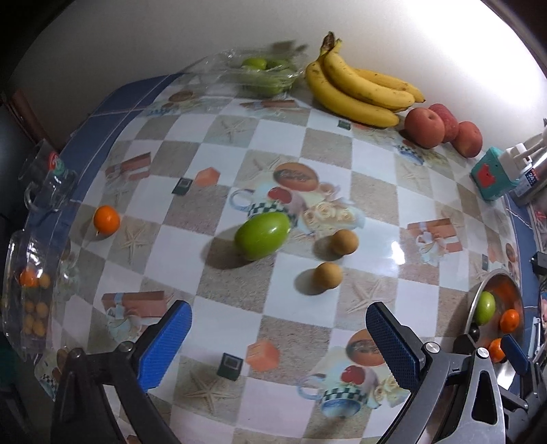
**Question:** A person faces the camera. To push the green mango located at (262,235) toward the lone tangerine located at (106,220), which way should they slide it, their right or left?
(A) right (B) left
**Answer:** A

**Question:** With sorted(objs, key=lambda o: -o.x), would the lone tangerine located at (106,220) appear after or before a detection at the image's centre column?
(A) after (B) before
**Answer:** A

